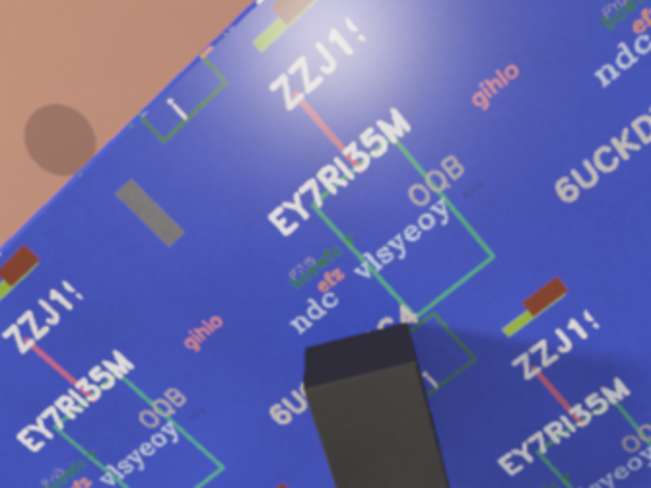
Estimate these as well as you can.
> I'm checking: the box at (463, 174) further than 230 millimeters from the camera?
(a) No
(b) Yes
(a) No
> farther from camera: the block at (376, 422) or the point at (648, 483)?
(a) the point at (648, 483)
(b) the block at (376, 422)
(a) the point at (648, 483)
> Estimate depth: the point at (166, 389).
(a) 93 millimeters
(b) 152 millimeters
(b) 152 millimeters
> Give me the range from the camera to the point at (570, 428).
(a) 75 millimeters
(b) 155 millimeters
(b) 155 millimeters
> The point at (177, 284) is how far from the camera?
(a) 146 millimeters
(b) 261 millimeters
(c) 46 millimeters
(d) 82 millimeters
(a) 146 millimeters
> Depth of the point at (352, 117) from the viewer?
(a) 234 millimeters
(b) 80 millimeters
(c) 137 millimeters
(c) 137 millimeters
> Next, the distance between the block at (376, 422) and the box at (463, 174).
(a) 8 millimeters
(b) 43 millimeters
(c) 14 millimeters
(d) 24 millimeters
(b) 43 millimeters
